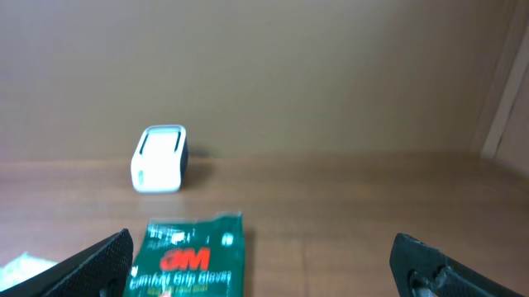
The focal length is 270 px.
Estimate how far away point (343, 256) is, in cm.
34.7
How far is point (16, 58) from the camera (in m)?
0.549
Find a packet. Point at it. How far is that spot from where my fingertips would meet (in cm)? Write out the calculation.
Where the fingertips would meet: pixel (261, 245), depth: about 9.5 cm
Packet: pixel (188, 264), depth: about 31.4 cm
Ahead = object depth - fingertip depth = 31.4 - 9.5 = 21.9 cm
Right of the fingertips: about -8.7 cm
Down from the fingertips: about 10.3 cm
Total distance = sqrt(ahead^2 + right^2 + down^2) = sqrt(21.9^2 + (-8.7)^2 + 10.3^2) = 25.7 cm
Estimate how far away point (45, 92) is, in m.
0.578
